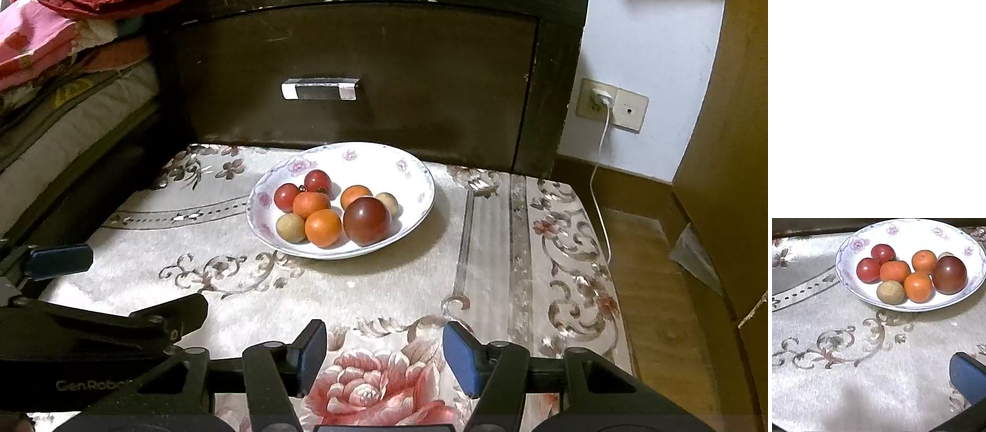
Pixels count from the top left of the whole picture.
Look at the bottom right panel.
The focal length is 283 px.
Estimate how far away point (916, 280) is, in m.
0.290
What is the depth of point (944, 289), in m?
0.293
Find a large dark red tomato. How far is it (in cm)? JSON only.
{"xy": [949, 269], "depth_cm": 28.7}
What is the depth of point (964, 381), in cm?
12.1
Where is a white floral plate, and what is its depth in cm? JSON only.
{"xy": [970, 244], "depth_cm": 33.7}
